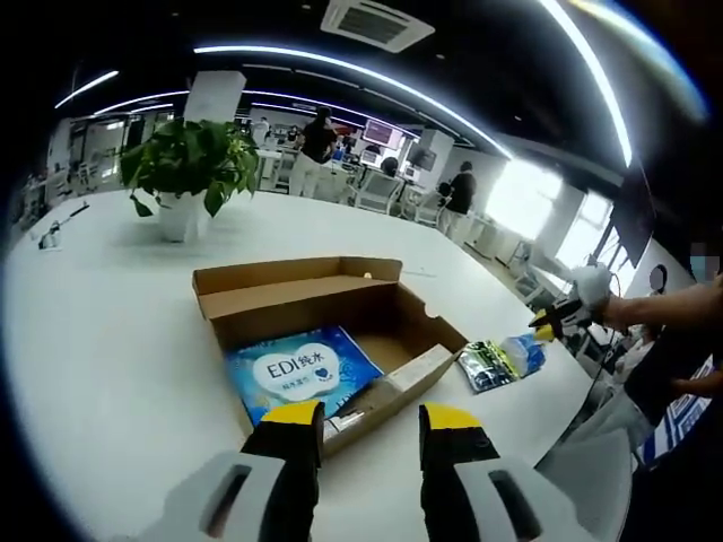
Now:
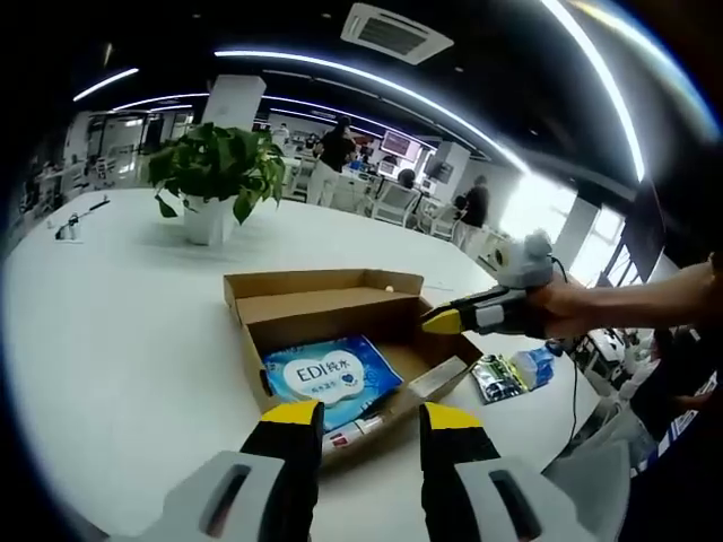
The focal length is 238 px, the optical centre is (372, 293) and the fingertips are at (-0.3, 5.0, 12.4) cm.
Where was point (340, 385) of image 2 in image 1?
[313, 381]
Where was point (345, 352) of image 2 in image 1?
[319, 345]
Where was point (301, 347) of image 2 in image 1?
[272, 341]
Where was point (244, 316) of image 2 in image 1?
[208, 311]
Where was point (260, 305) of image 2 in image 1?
[227, 299]
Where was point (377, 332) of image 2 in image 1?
[354, 322]
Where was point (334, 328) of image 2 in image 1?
[308, 319]
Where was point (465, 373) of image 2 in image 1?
[451, 362]
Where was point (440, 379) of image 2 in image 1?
[423, 370]
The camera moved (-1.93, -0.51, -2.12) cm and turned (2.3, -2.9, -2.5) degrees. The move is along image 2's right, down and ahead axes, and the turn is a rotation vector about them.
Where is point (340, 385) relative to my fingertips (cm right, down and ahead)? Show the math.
In image 1: (313, 381)
Lens distortion: too large to triangulate
Depth by eye ≈ 27.2 cm
Right of the camera ≈ -3.9 cm
Down from the camera ≈ 11.2 cm
From the fingertips = (right, down, depth) − fingertips = (-3.9, 11.2, 27.2) − (-0.3, 5.0, 12.4) = (-3.6, 6.2, 14.8) cm
Would closing now pinch that exact spot? no
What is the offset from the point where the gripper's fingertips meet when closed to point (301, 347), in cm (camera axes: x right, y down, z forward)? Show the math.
In image 1: (272, 341)
Lens distortion: too large to triangulate
Depth by eye ≈ 29.7 cm
Right of the camera ≈ -9.4 cm
Down from the camera ≈ 7.1 cm
From the fingertips = (right, down, depth) − fingertips = (-9.4, 7.1, 29.7) − (-0.3, 5.0, 12.4) = (-9.1, 2.1, 17.3) cm
Would closing now pinch that exact spot? no
